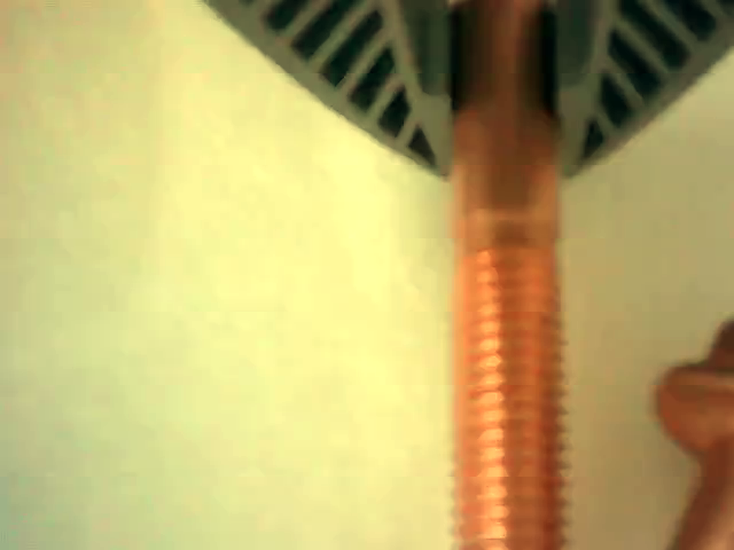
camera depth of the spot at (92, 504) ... 16.2 centimeters
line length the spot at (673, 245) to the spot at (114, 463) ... 16.2 centimeters
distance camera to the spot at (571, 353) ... 13.6 centimeters
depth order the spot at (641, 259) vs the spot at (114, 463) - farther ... The spot at (114, 463)
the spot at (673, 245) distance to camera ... 12.0 centimeters
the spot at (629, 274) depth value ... 12.4 centimeters
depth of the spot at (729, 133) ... 10.7 centimeters
